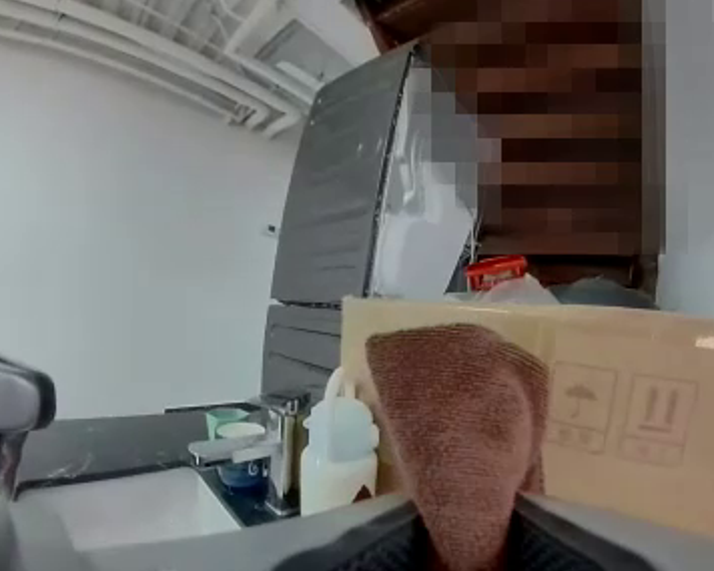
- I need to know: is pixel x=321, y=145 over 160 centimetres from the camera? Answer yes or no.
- No.
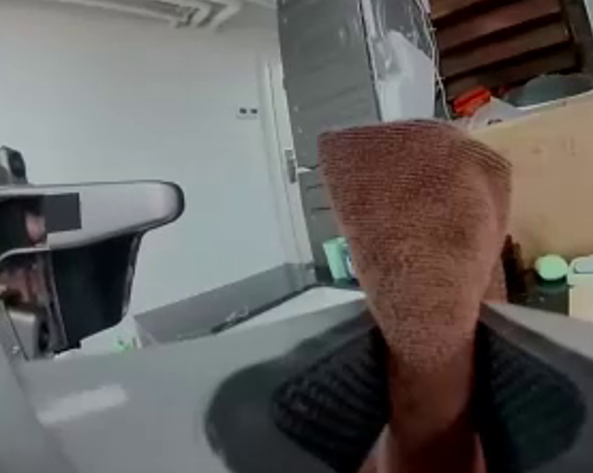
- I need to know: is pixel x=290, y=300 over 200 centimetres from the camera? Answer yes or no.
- No.
